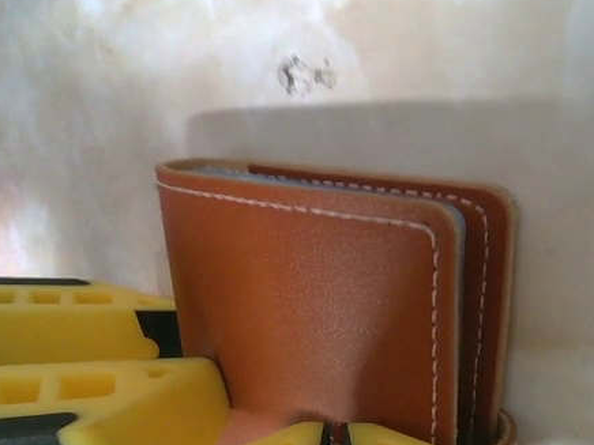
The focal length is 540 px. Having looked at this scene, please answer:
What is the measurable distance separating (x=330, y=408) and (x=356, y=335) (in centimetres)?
1.8

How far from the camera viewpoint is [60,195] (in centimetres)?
18.4

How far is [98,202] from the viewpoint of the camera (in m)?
0.170

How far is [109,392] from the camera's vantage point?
106mm

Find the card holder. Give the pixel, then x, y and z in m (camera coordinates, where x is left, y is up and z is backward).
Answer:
(307, 302), at (-0.002, -0.014, -0.094)

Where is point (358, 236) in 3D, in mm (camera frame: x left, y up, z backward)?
(-10, -2, -83)

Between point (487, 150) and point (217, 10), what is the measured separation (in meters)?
0.066

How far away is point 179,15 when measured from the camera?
0.125 meters

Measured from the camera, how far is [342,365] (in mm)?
93

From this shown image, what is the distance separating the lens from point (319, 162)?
10.9 cm

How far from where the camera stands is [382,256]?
82mm

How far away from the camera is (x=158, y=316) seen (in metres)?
0.144

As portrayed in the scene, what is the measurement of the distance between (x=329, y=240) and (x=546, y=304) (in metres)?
0.037

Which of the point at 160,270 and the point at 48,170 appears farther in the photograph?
the point at 48,170

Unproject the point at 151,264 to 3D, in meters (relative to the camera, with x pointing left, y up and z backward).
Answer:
(0.042, -0.012, -0.159)

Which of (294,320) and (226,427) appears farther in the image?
(226,427)

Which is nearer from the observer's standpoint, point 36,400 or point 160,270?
point 36,400

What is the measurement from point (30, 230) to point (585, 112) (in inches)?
7.67
